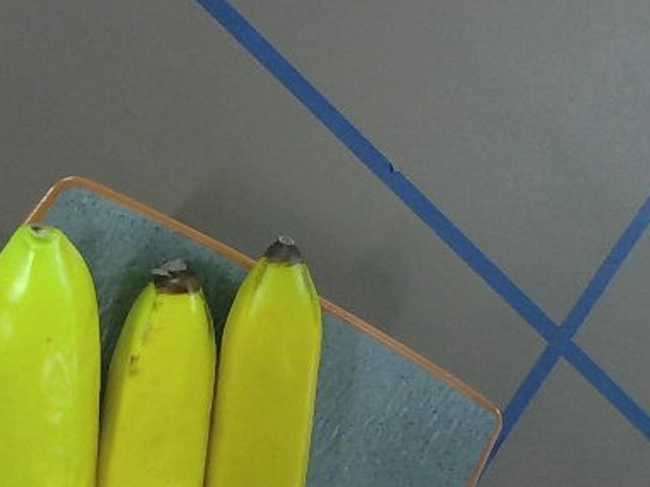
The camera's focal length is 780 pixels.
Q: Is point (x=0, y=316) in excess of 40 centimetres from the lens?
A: no
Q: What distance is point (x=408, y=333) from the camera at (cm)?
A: approx. 39.3 centimetres
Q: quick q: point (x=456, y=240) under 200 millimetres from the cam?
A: no
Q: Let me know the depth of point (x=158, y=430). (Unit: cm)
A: approx. 27.7 centimetres
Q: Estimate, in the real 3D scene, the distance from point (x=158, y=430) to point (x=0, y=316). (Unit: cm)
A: approx. 6.7 centimetres
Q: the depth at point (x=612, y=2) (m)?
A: approx. 0.430 metres
